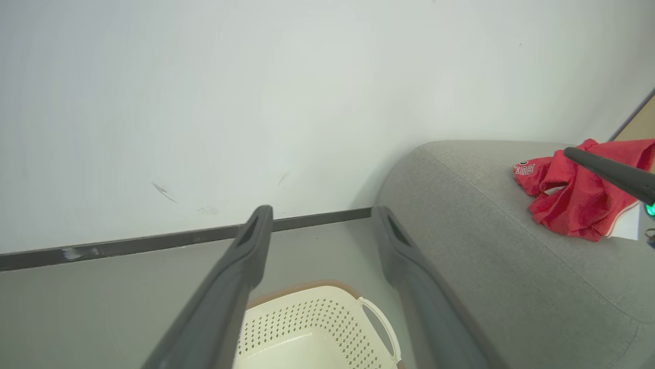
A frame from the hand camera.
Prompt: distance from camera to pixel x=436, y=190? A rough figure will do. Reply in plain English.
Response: Close to 55cm.

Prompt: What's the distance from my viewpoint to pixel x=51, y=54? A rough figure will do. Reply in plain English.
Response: Close to 29cm.

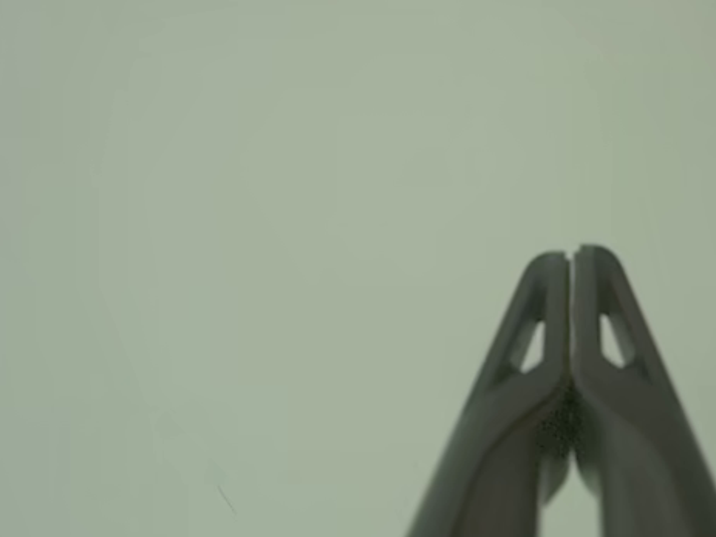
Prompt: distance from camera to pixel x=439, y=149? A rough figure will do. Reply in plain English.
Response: Close to 46cm.

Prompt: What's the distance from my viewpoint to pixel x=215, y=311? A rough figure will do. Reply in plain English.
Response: Close to 51cm.

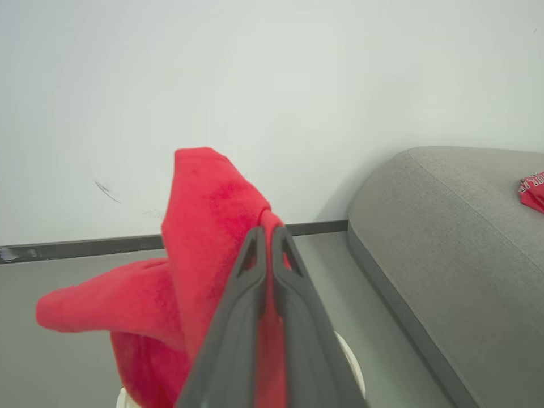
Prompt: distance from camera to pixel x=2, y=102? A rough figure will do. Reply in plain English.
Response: Close to 34cm.

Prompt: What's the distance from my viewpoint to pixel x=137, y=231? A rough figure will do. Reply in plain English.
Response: Close to 58cm.

